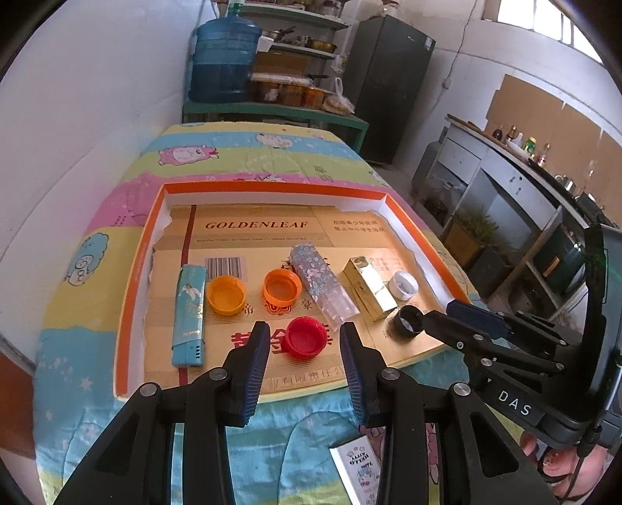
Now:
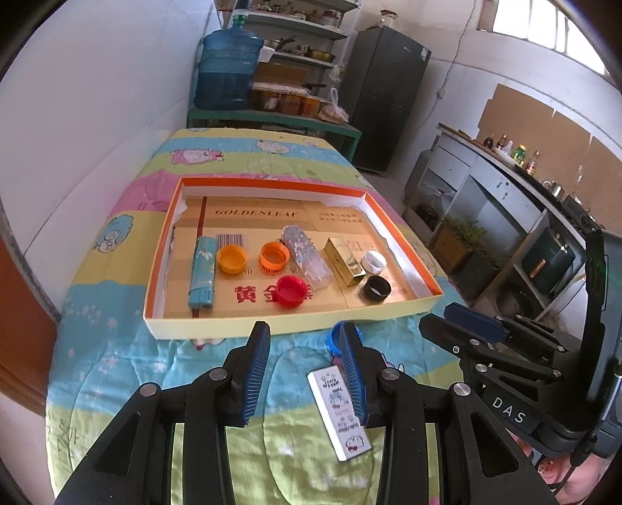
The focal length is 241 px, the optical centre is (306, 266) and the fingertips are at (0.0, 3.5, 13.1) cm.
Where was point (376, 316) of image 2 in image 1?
[409, 358]
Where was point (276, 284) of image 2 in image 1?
[286, 329]
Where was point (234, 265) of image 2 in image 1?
[230, 303]
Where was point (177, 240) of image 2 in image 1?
[156, 268]
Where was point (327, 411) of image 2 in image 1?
[355, 490]
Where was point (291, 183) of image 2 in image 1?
[298, 185]
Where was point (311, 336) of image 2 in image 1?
[334, 399]
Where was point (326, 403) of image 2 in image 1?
[354, 480]
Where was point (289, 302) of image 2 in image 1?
[304, 353]
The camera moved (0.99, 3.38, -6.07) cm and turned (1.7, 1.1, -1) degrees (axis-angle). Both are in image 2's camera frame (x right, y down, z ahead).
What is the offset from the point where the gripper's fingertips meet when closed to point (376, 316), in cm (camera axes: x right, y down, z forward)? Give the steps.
Same point in image 1: (409, 358)
Lens distortion: too large to triangulate
Estimated depth ≈ 22.5 cm
Right of the camera ≈ 6.9 cm
Down from the camera ≈ 4.9 cm
From the fingertips = (right, down, depth) − fingertips = (6.9, 4.9, 22.5) − (0.0, 3.5, 13.1) = (6.9, 1.4, 9.4) cm
Between the fingers? no
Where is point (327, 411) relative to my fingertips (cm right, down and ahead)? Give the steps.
Same point in image 1: (355, 490)
Lens distortion: too large to triangulate
Estimated depth ≈ 15.3 cm
Right of the camera ≈ 1.6 cm
Down from the camera ≈ 10.6 cm
From the fingertips = (right, down, depth) − fingertips = (1.6, 10.6, 15.3) − (0.0, 3.5, 13.1) = (1.6, 7.1, 2.2) cm
Between the fingers? no
